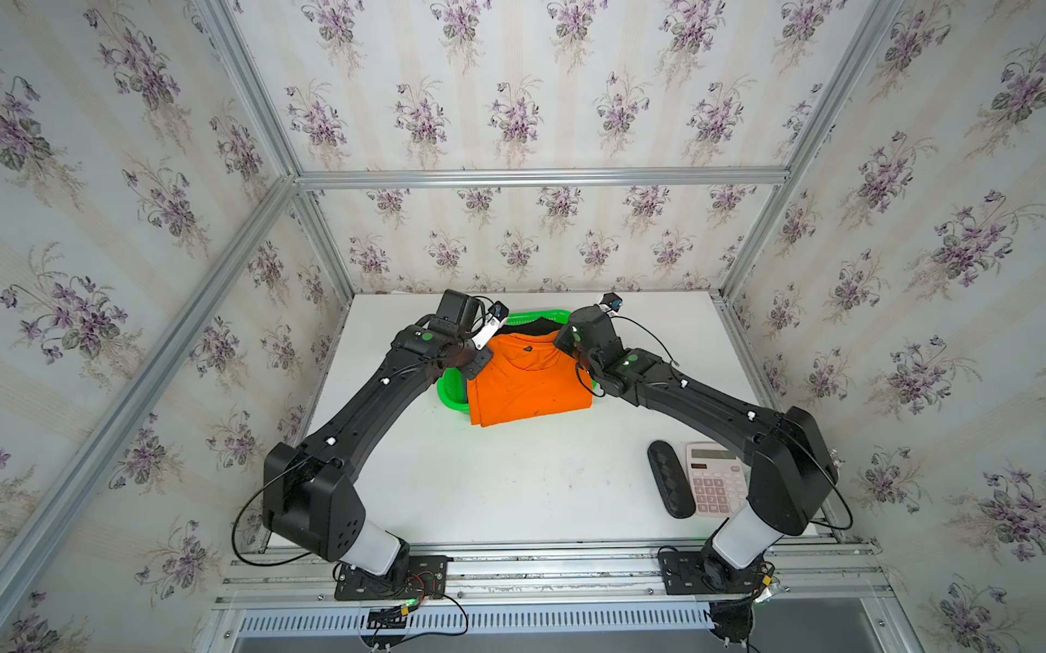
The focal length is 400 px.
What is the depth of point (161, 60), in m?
0.63
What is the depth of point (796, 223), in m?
0.98
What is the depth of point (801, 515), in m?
0.45
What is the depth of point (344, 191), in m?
1.02
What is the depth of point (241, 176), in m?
0.81
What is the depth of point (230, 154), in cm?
78.0
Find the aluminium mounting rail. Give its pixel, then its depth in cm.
(855, 570), 76.8 cm
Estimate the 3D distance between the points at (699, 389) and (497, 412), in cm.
45.1
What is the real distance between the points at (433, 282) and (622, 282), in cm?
58.8
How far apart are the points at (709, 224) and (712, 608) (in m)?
0.90
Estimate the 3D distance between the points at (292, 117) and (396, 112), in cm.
22.8
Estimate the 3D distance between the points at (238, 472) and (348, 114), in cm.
78.9
